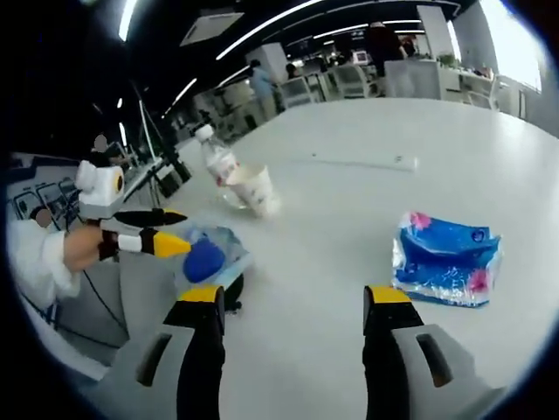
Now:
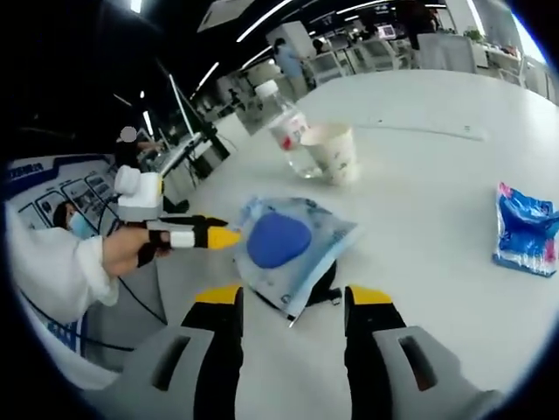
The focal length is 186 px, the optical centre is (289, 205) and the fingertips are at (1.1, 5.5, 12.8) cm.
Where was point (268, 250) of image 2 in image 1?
[195, 268]
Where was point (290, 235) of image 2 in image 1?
[208, 257]
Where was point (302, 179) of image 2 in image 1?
[235, 210]
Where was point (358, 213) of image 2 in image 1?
[266, 243]
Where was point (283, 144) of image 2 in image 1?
[217, 180]
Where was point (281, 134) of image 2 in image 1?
[214, 172]
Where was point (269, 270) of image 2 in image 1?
[193, 284]
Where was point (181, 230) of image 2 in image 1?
[128, 233]
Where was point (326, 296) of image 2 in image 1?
[231, 307]
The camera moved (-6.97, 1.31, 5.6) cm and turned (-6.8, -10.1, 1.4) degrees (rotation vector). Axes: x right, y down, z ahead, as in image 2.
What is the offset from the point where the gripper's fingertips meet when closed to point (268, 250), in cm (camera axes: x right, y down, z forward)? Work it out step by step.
Match in image 1: (195, 268)
Lens distortion: too large to triangulate
Estimated depth: about 21.1 cm
Right of the camera: about -2.4 cm
Down from the camera: about 5.3 cm
From the fingertips = (right, down, depth) - fingertips = (-2.4, 5.3, 21.1) - (1.1, 5.5, 12.8) = (-3.5, -0.2, 8.3) cm
Between the fingers? no
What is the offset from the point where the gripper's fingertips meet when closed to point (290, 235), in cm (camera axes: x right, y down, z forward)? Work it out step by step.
Match in image 1: (208, 257)
Lens distortion: too large to triangulate
Estimated depth: about 20.8 cm
Right of the camera: about 0.2 cm
Down from the camera: about 3.5 cm
From the fingertips = (right, down, depth) - fingertips = (0.2, 3.5, 20.8) - (1.1, 5.5, 12.8) = (-0.9, -2.0, 8.0) cm
Between the fingers? no
